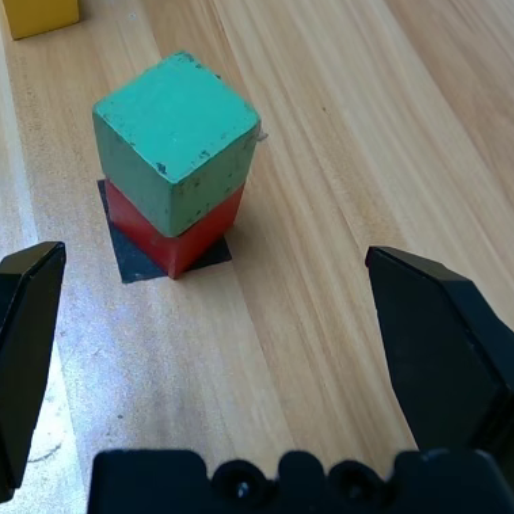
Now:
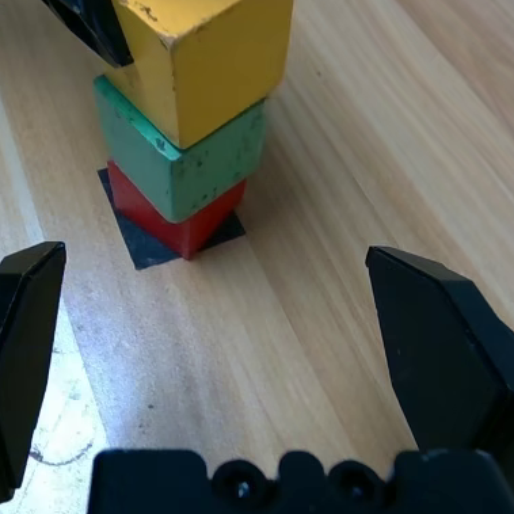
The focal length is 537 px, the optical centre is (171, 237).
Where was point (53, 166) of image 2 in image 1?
[55, 170]
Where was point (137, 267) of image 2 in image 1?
[124, 281]
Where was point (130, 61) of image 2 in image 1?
moved
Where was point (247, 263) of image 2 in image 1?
[229, 288]
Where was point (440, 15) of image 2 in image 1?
[449, 62]
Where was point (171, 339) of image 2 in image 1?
[147, 354]
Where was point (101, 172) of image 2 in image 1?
[99, 183]
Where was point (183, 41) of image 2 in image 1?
moved
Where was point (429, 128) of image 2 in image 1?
[422, 174]
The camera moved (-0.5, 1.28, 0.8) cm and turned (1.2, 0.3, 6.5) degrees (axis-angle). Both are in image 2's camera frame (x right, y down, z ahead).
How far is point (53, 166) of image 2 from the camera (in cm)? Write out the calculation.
Same point in image 1: (55, 170)
Lens distortion: small
With the camera's turn undone = (55, 170) rotated by (-1.2, -0.3, -6.5) degrees = (46, 195)
Parallax in y = 195 - 166 = 29 px
Pixels from centre = 195 - 237 = -42 px
Depth = (focal length * move down - pixels from centre * move ahead) / parallax = (537 * 1.28 - (-42) * 0.8) / 29 = (687.36 - (-33.6)) / 29 = 720.96 / 29 = 24.9 cm
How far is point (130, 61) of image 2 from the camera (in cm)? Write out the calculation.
Same point in image 1: it moved, so can't triangulate
Depth by eye ≈ 14.4 cm
